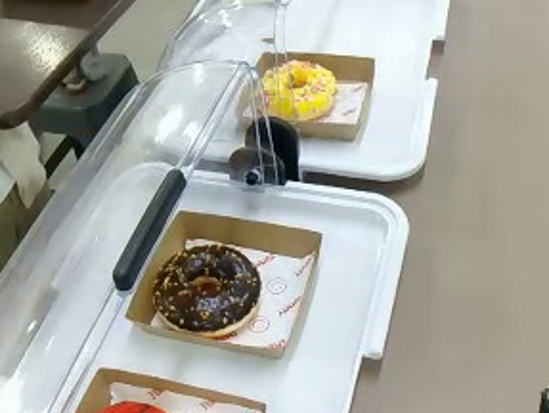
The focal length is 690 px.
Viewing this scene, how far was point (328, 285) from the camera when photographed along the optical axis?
24.09 inches

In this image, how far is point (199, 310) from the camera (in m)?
0.572

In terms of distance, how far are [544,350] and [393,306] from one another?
0.138m

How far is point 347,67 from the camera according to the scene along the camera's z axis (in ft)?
2.708

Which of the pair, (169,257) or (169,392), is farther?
(169,257)

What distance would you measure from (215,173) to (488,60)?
15.78 inches

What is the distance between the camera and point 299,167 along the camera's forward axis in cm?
69.7

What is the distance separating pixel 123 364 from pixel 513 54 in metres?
0.632

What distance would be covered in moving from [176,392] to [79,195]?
0.573 ft

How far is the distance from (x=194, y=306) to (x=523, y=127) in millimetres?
435

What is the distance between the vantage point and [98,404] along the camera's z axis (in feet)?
1.710

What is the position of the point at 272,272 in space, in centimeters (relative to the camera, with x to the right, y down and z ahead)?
(-0.2, 6.0, 62.5)

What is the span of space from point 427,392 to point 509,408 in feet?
0.226

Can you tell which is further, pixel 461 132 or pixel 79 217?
pixel 461 132

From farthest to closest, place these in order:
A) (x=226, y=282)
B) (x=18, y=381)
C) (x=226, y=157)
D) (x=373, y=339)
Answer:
(x=226, y=157) → (x=226, y=282) → (x=373, y=339) → (x=18, y=381)

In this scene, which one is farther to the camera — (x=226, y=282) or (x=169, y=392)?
(x=226, y=282)

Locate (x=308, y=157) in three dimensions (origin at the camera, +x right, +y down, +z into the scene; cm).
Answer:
(3.5, -5.0, 70.3)

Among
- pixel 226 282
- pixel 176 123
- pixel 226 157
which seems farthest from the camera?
pixel 226 157

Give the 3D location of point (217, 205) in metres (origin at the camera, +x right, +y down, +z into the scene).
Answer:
(-0.057, -0.001, 0.683)

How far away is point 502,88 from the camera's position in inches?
32.01

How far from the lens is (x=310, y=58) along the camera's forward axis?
83.3cm

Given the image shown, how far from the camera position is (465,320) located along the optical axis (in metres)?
0.582

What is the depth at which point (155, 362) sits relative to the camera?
56.5 centimetres
